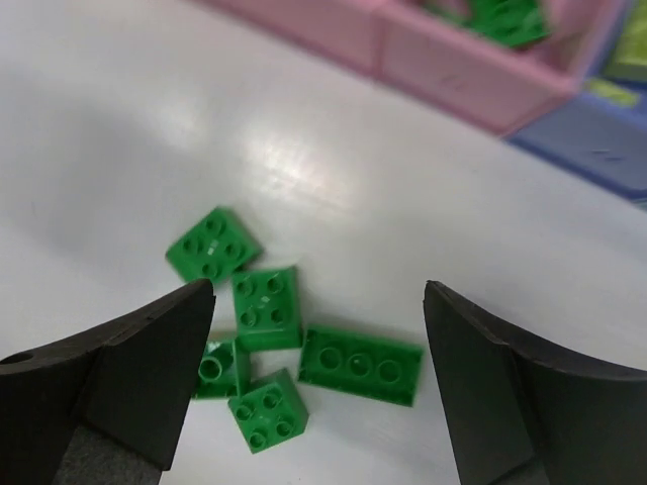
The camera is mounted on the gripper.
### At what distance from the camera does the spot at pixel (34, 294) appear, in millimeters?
It's 236 millimeters away.

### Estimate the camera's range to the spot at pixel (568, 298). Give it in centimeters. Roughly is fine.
I'd estimate 21 centimeters.

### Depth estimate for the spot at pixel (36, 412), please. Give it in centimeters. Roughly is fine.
Maybe 6 centimeters.

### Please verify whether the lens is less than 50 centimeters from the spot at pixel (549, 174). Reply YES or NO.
YES

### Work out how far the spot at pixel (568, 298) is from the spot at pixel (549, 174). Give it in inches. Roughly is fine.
Just about 3 inches.

